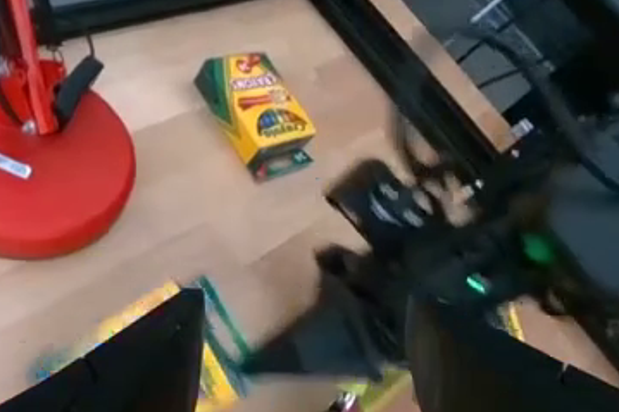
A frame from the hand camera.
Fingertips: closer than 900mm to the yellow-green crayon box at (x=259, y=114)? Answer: Yes
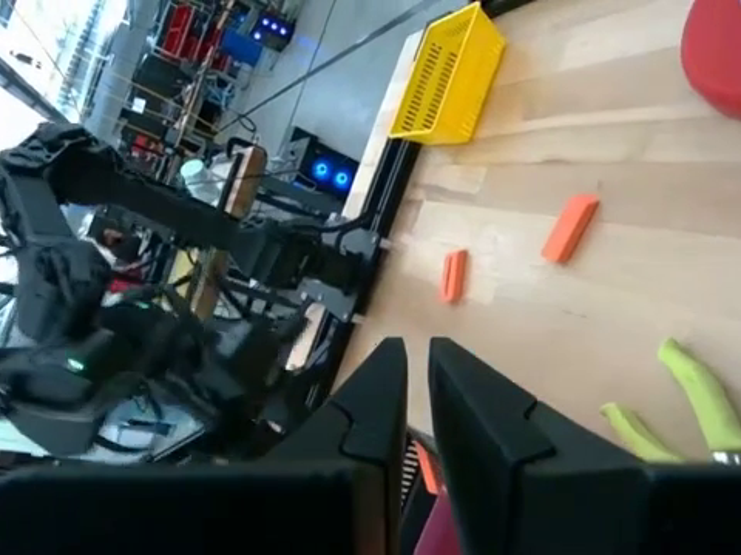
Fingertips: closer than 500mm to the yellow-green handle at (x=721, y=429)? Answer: Yes
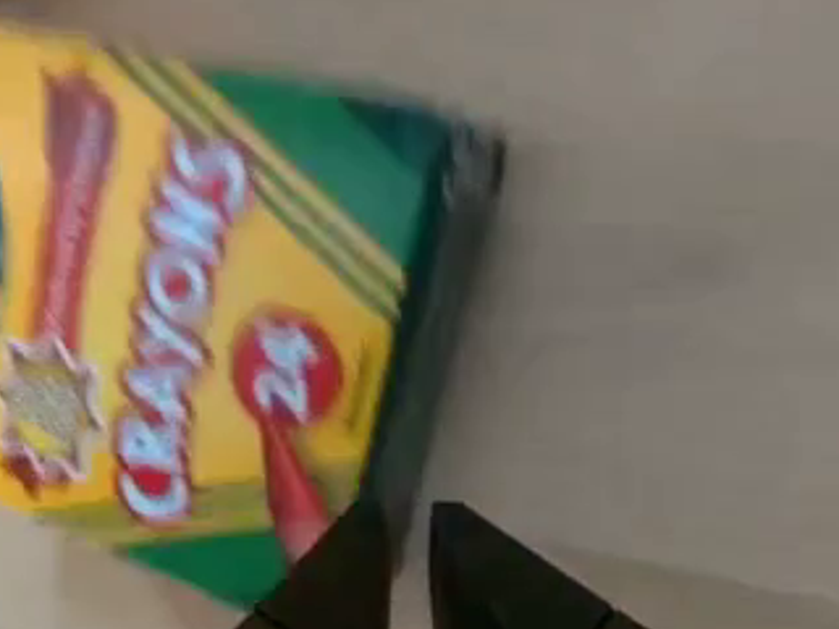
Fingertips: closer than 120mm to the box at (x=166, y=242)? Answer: Yes
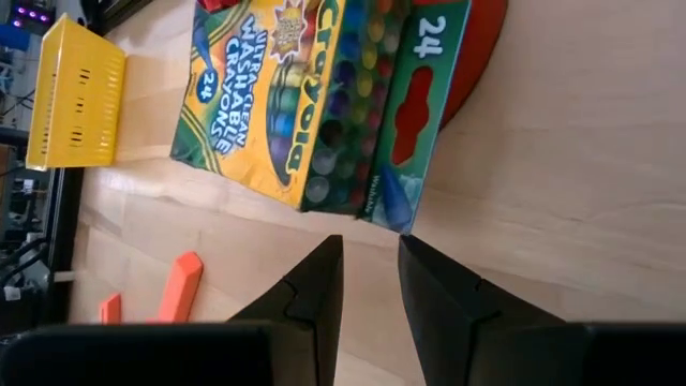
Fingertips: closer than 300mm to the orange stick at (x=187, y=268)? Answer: Yes
